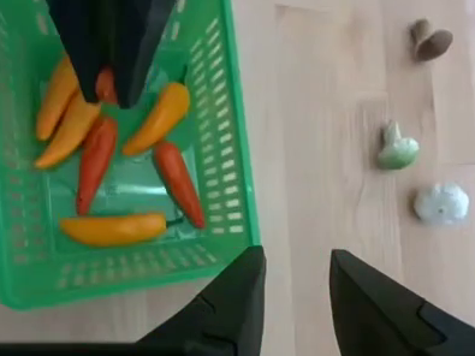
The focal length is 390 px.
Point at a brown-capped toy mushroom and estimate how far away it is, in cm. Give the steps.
Pixel: (432, 39)
Opposite edges: (413, 40), (452, 40)
Apparent size = 452 - 413 = 39 px
Actual size: about 3.0 cm
Distance = focal length * actual size / apparent size = 390 * 3.0 / 39 = 30.0 cm
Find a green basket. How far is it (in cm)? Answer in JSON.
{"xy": [52, 271], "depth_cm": 18.8}
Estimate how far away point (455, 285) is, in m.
0.32
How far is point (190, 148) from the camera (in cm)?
24.0
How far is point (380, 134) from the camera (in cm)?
30.0
